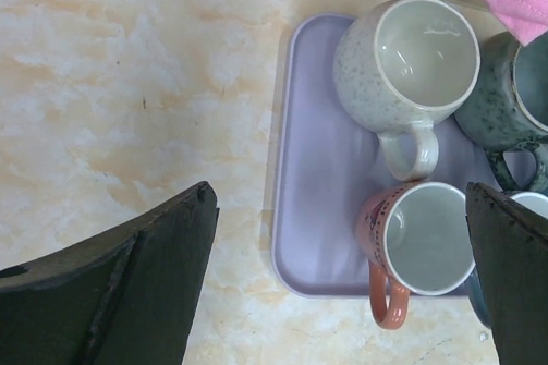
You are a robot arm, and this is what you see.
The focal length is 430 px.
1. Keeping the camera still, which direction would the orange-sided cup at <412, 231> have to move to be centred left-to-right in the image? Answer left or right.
Left
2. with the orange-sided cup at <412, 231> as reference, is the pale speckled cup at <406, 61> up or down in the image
Up
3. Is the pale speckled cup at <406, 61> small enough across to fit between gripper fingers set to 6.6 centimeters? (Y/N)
N
